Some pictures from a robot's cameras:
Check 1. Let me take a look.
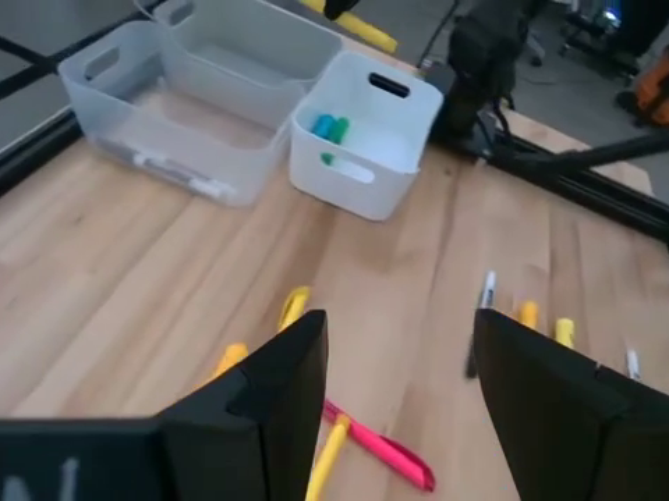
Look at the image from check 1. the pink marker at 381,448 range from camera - 33.7 cm
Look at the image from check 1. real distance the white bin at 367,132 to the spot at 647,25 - 364.0 cm
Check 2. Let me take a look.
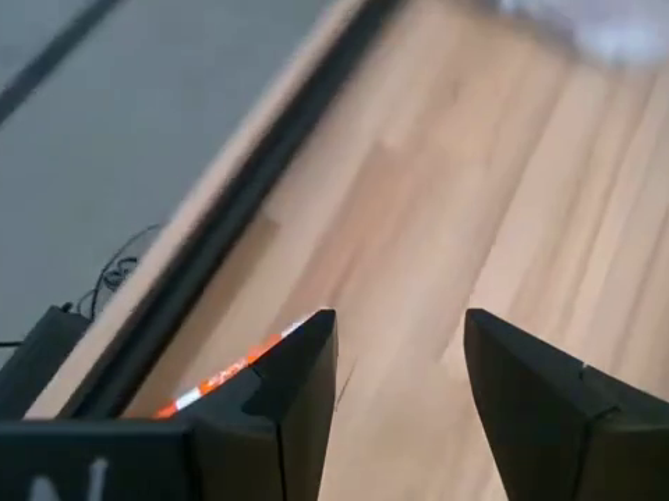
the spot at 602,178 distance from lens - 28.1 cm
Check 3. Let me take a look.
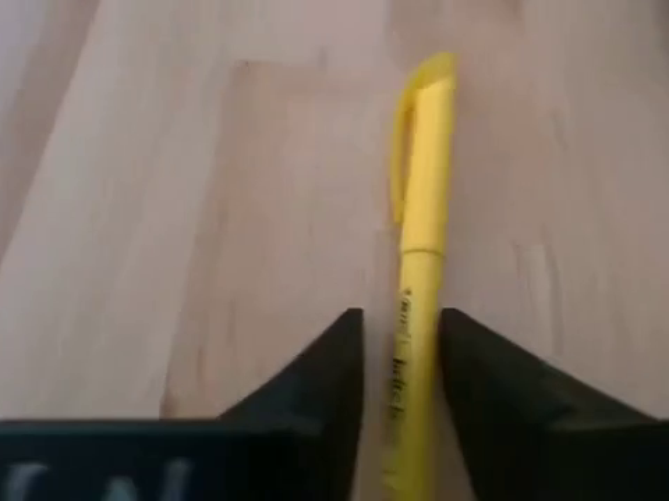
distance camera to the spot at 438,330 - 9.0 cm
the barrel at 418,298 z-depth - 8.8 cm
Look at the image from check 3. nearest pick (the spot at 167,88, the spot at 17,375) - The spot at 17,375
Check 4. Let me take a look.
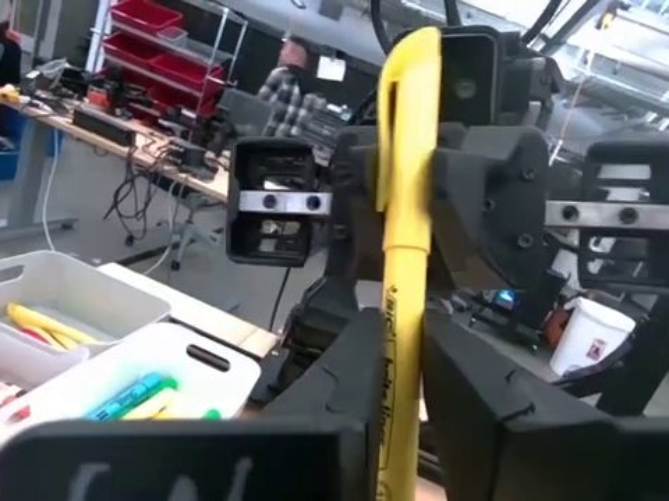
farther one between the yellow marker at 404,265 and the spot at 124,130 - The spot at 124,130
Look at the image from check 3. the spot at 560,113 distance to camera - 11.4 cm
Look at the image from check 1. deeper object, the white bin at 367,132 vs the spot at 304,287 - The white bin at 367,132
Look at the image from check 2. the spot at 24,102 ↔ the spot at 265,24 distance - 70.9 cm
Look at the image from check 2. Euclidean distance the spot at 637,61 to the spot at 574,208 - 12.7 cm
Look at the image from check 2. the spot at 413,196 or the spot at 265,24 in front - The spot at 413,196
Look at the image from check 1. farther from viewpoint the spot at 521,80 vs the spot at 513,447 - The spot at 521,80
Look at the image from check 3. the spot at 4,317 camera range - 10.2 cm
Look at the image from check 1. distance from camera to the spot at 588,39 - 332.6 cm
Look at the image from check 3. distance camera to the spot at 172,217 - 10.8 cm
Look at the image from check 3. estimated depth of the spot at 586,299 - 9.8 cm
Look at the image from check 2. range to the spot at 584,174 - 28.2 cm
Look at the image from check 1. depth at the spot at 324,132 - 54.5 cm
